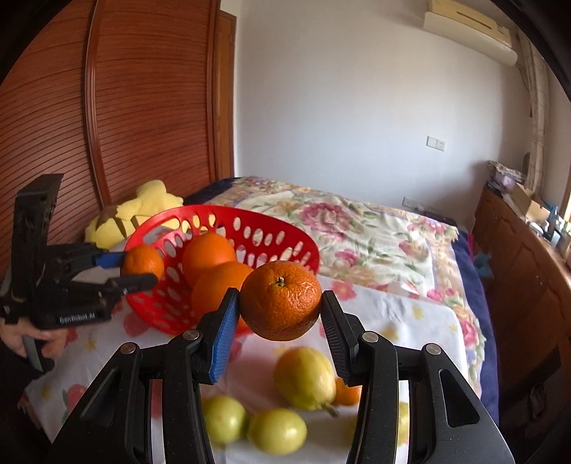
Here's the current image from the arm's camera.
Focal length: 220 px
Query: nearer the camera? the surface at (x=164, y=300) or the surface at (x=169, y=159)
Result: the surface at (x=164, y=300)
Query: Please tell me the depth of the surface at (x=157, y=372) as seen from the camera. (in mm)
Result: about 61mm
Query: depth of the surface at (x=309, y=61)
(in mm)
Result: about 1452mm
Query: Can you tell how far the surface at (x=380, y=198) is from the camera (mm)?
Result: about 1849mm
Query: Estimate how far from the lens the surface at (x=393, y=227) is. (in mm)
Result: about 1001mm
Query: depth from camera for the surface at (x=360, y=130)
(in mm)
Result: about 1624mm
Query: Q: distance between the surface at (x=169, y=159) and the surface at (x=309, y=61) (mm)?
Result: about 1494mm
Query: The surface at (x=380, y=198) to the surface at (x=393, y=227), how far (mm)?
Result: about 969mm
